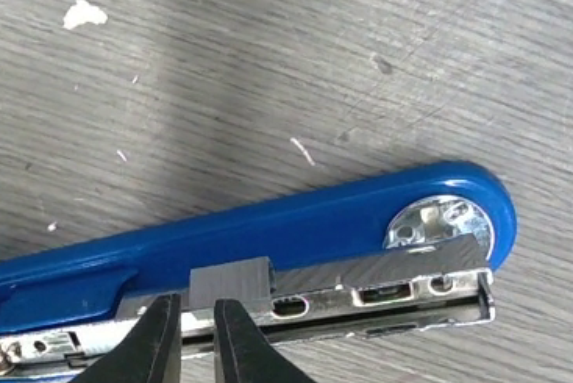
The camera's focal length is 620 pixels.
- the blue stapler left/right from fingers (centimeters; count left as positive): -4.8
- tool tip to the blue stapler along axis (centimeters): 1.1
